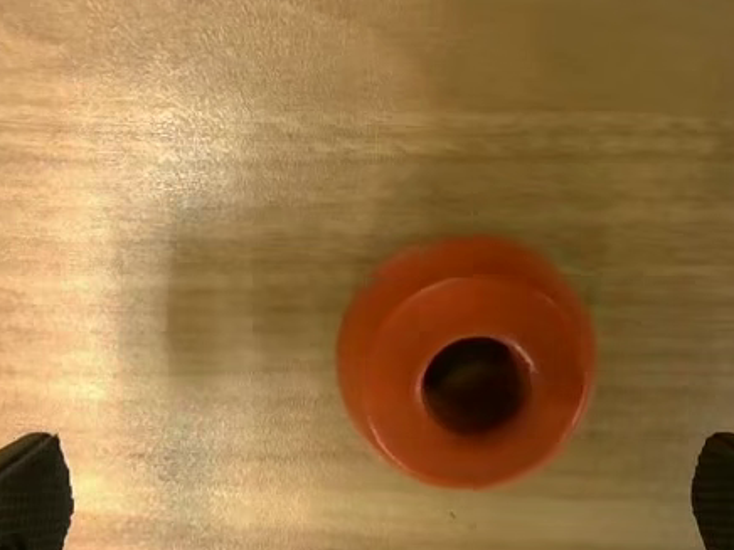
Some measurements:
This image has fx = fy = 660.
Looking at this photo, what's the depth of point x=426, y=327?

Its depth is about 103 millimeters.

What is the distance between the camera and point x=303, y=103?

Somewhere near 112 millimeters.

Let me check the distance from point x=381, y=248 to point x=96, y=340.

That's roughly 55 millimeters.

